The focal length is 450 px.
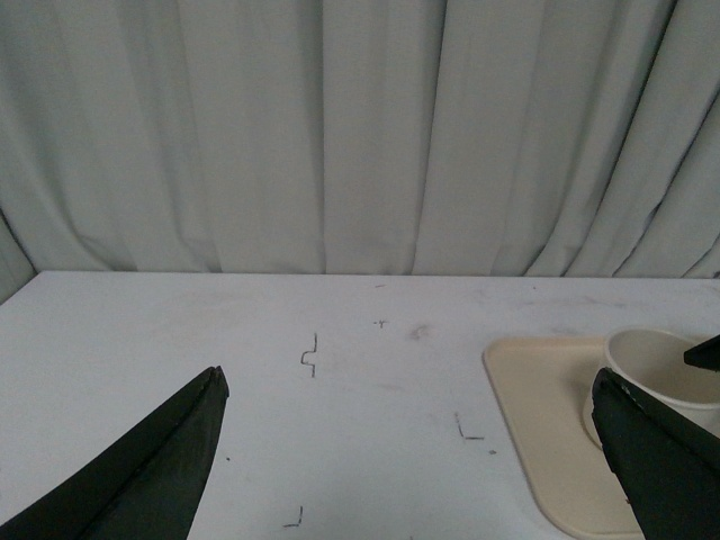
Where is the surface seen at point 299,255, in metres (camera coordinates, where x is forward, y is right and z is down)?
(0.600, -0.079, -0.028)

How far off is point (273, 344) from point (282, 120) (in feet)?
0.81

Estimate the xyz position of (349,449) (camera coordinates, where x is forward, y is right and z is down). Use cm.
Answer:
(38.3, -0.9, 14.8)

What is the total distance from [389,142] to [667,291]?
43.6 cm

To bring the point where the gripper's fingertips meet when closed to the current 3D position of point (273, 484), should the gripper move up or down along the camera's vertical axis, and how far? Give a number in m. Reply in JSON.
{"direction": "down", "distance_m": 0.143}

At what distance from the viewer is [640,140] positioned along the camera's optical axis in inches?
19.43

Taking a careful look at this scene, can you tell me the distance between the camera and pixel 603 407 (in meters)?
0.10

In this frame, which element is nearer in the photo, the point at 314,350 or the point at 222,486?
the point at 222,486

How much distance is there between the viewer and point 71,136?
1.645ft

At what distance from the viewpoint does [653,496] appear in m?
0.08

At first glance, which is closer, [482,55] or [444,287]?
[482,55]

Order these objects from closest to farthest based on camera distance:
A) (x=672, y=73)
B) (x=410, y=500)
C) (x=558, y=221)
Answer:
(x=410, y=500), (x=672, y=73), (x=558, y=221)

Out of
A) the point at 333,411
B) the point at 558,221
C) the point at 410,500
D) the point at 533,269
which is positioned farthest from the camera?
the point at 533,269

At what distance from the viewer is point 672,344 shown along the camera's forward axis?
38.1 centimetres

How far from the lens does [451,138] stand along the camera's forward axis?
0.49 m

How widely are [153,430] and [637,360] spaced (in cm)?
43.6

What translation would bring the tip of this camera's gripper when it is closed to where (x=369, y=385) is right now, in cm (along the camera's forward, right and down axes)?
(34.7, 0.1, 8.7)

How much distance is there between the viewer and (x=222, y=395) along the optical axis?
0.10m

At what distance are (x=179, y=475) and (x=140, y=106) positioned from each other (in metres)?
0.49

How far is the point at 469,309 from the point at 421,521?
28.5cm

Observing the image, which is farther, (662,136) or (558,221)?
(558,221)

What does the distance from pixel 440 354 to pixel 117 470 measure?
44.2 centimetres

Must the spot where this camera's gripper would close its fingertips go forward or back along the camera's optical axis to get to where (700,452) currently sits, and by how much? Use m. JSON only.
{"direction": "back", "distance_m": 0.028}

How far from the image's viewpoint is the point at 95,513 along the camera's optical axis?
0.06 meters

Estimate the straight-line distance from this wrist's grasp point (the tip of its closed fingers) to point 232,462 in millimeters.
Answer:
320

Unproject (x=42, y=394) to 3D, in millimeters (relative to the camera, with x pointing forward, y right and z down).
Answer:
(431, -308, 114)

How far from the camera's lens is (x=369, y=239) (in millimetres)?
581
